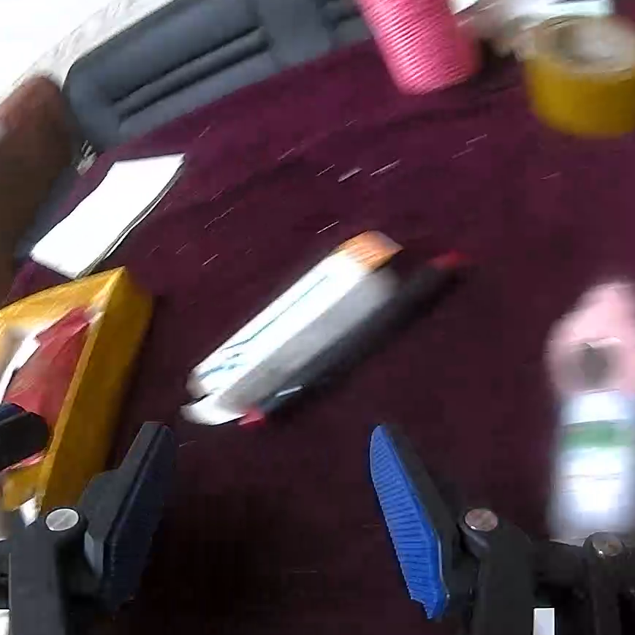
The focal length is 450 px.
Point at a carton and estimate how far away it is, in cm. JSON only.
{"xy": [293, 337], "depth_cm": 24.3}
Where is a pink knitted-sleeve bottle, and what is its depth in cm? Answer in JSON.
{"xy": [410, 15], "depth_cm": 28.7}
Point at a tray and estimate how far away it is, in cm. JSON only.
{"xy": [103, 351], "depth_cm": 30.1}
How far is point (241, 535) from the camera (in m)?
0.21
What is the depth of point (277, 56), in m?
1.15
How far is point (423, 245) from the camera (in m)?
0.26
